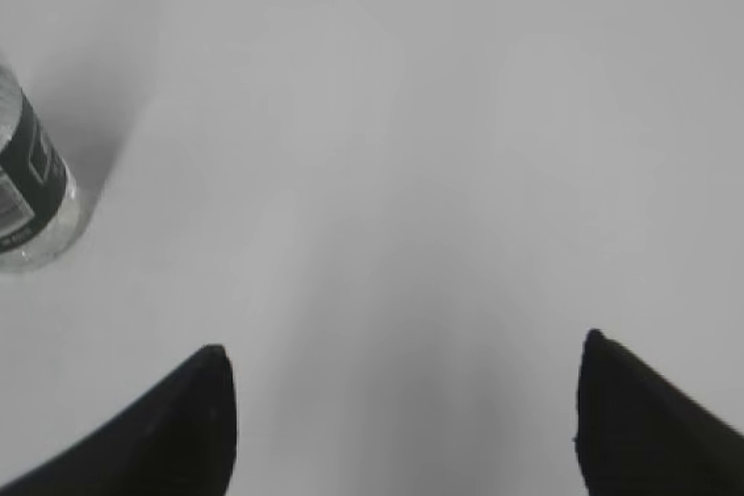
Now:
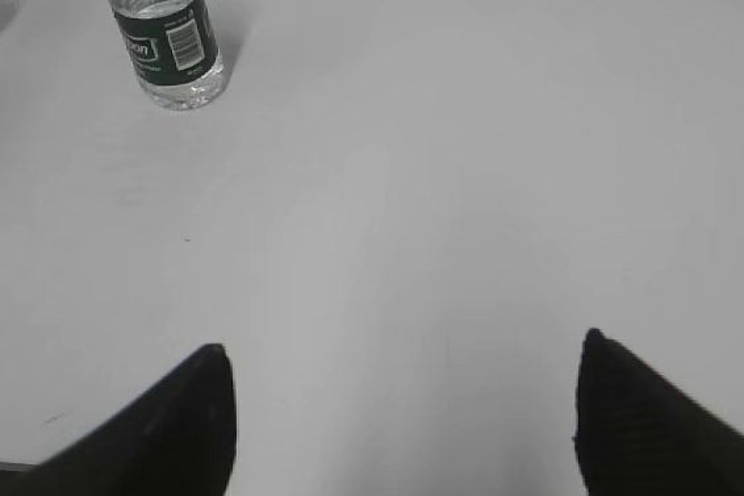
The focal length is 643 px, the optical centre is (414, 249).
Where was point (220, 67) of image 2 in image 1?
[70, 211]
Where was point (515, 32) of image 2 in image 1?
[535, 157]
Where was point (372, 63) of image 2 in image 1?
[322, 199]
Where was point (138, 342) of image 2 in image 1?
out of view
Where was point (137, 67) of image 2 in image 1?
out of view
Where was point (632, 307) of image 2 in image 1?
out of view
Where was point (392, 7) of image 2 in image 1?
[360, 94]
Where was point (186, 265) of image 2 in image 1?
out of view
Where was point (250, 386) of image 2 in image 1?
out of view
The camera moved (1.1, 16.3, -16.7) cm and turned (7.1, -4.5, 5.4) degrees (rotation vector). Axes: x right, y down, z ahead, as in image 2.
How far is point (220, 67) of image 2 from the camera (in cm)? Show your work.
Same point in image 1: (70, 211)
Lens distortion: small
With the camera's turn undone = (70, 211) rotated by (-7.1, 4.5, -5.4) degrees = (133, 320)
Shift in y = 320 - 67 = 253 px
Pixels from centre = 320 - 249 = 71 px
Depth = (focal length × move down - pixels from centre × move ahead) / shift = (643 × 16.3 - 71 × (-16.7)) / 253 = (10480.9 - (-1185.7)) / 253 = 11666.6 / 253 = 46.1 cm
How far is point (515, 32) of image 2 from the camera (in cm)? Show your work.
Same point in image 1: (535, 157)
Lens distortion: small
With the camera's turn undone = (535, 157) rotated by (-7.1, 4.5, -5.4) degrees = (581, 223)
Shift in y = 223 - 32 = 191 px
Pixels from centre = 223 - 249 = -26 px
Depth = (focal length × move down - pixels from centre × move ahead) / shift = (643 × 16.3 - (-26) × (-16.7)) / 191 = (10480.9 - 434.2) / 191 = 10046.7 / 191 = 52.6 cm
